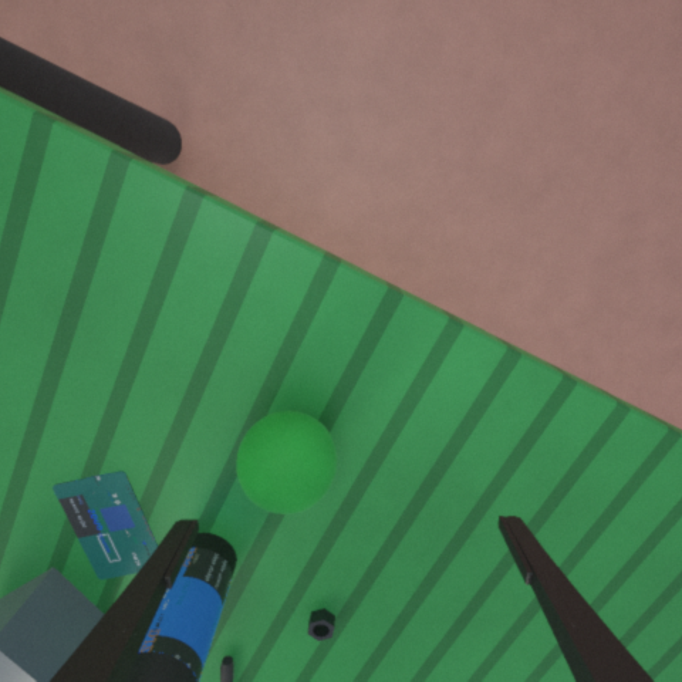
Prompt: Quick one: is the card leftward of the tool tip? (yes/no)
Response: Yes

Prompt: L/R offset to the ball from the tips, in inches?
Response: Left by 1.3 inches

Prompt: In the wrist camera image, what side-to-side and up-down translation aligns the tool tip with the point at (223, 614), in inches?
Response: Left by 3.9 inches, down by 7.6 inches

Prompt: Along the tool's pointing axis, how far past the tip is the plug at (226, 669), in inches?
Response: 4.7 inches

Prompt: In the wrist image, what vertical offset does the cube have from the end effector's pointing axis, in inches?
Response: Down by 6.2 inches

